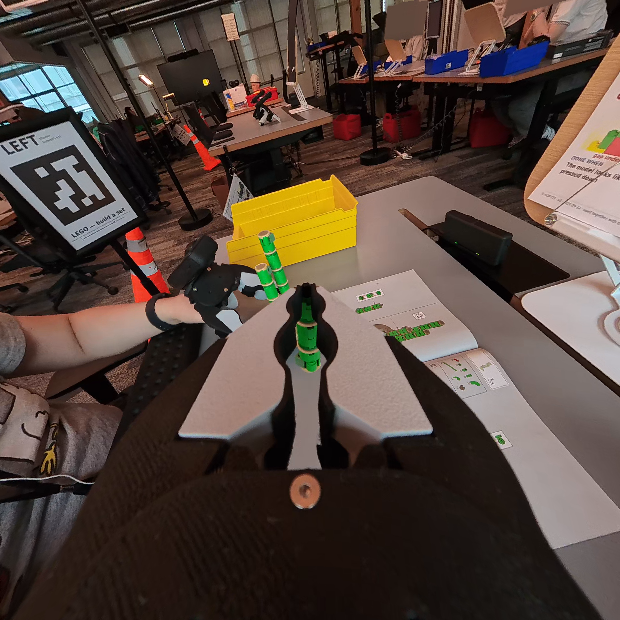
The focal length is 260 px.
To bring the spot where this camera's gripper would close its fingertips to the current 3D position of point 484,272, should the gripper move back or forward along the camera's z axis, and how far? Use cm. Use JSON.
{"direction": "forward", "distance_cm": 30.1}

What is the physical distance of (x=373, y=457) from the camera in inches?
2.30

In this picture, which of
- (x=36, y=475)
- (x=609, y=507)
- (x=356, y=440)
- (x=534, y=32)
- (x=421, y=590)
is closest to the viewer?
(x=421, y=590)

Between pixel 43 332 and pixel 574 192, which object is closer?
pixel 574 192

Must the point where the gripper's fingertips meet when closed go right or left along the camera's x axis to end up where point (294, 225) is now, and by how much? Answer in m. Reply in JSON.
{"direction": "left", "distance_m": 0.030}

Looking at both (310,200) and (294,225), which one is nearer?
(294,225)

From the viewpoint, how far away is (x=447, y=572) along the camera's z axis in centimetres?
4.1

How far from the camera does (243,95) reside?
11.588 ft

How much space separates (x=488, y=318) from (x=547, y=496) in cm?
21.9

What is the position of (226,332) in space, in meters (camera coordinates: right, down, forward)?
(-0.119, 0.032, 0.371)

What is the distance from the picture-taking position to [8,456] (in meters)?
0.296

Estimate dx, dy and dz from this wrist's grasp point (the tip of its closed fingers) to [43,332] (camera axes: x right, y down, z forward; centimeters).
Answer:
(-45.0, 5.1, 28.8)

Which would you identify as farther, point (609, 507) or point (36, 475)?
point (36, 475)

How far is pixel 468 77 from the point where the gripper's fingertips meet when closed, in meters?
2.510

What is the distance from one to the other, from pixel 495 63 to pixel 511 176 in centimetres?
75.8

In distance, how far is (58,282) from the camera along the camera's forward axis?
2.231 m

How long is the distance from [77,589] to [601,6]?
3064 millimetres

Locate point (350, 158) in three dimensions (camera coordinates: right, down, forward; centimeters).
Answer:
(52.4, -197.3, 339.3)

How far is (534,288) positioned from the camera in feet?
1.325

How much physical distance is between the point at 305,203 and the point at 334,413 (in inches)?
27.77

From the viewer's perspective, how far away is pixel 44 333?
1.450 ft

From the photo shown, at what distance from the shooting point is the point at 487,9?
160.5 cm

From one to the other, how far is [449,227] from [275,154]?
57.15 inches

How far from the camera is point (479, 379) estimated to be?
31.3cm

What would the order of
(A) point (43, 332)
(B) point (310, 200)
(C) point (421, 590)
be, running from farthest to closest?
(B) point (310, 200)
(A) point (43, 332)
(C) point (421, 590)

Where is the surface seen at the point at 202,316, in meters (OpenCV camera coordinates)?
(-0.153, 0.010, 0.373)

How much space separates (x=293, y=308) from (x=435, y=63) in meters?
3.103
